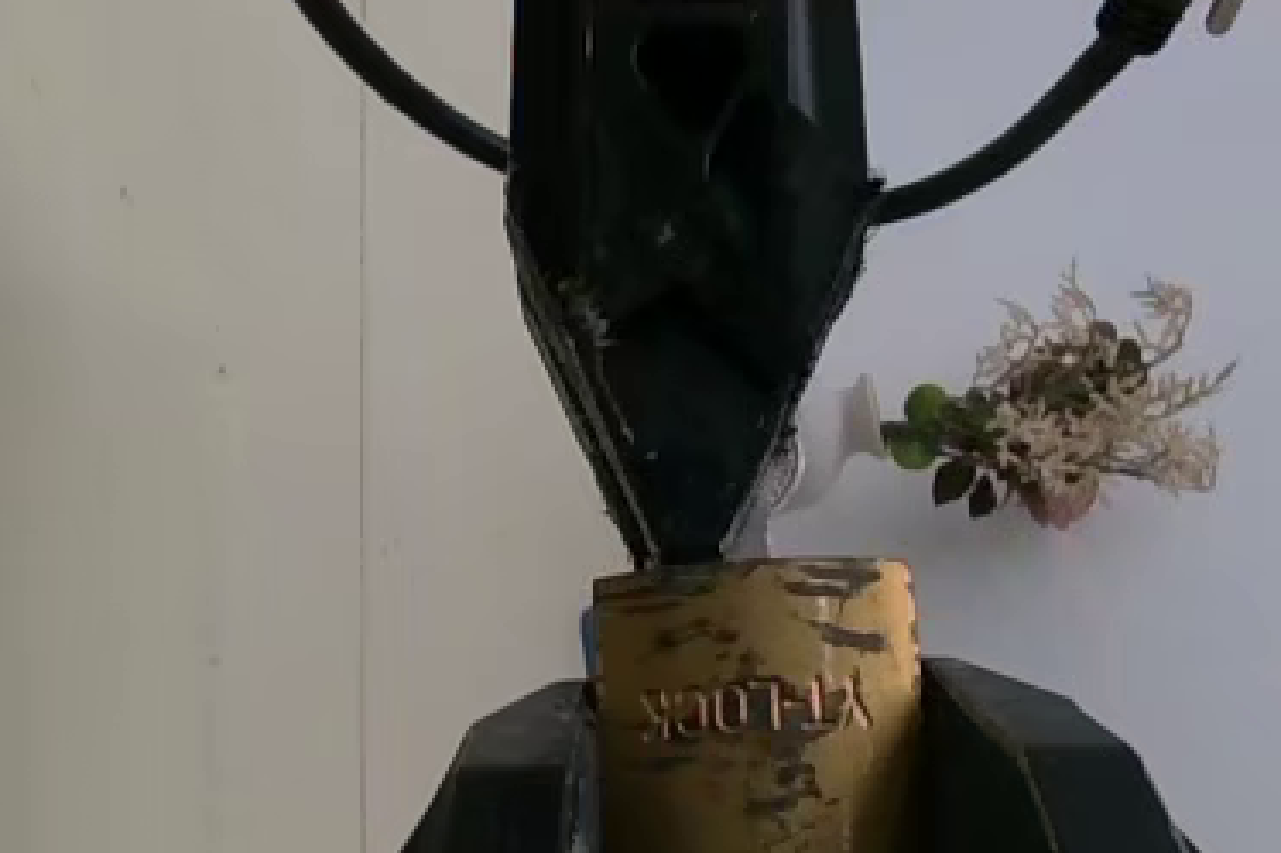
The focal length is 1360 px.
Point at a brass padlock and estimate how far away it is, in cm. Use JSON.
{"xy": [758, 686], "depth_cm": 9.6}
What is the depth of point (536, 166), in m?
0.104
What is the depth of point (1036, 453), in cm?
66.3
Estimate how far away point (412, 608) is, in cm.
39.7
